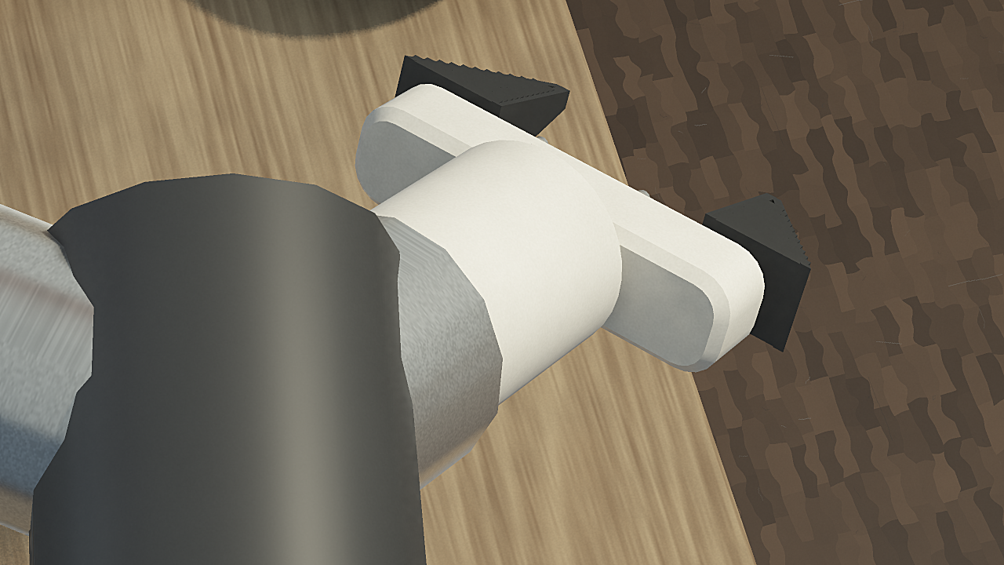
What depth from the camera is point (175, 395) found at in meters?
0.68

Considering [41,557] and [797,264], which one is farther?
[797,264]

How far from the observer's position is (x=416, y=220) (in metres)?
0.77

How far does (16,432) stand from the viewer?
69.2 cm

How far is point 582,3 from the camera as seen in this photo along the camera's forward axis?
75.57 inches

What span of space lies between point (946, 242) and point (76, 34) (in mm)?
772

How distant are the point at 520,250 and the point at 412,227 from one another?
0.100 ft

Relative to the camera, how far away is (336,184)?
3.821 feet

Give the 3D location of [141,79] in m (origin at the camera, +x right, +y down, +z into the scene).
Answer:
(-0.141, -0.080, 1.189)

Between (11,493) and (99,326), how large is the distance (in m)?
0.04

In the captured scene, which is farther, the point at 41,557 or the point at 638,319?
the point at 638,319

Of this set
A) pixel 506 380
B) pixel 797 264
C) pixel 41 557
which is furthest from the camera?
pixel 797 264

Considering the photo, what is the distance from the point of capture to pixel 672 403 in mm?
1117

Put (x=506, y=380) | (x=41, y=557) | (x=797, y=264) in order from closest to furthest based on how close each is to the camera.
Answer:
(x=41, y=557), (x=506, y=380), (x=797, y=264)

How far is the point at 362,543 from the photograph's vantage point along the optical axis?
2.217 ft

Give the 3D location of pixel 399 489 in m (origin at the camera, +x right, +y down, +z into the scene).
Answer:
(-0.023, 0.047, 0.695)

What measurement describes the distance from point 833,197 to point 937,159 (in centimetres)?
7.0

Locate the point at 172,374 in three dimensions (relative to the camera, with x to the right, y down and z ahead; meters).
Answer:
(-0.074, 0.021, 0.681)

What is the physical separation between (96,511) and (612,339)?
47.6cm

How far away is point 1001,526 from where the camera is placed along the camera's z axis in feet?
5.72

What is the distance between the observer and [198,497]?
66.7cm

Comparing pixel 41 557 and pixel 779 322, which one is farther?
pixel 779 322

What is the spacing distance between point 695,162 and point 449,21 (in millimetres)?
679
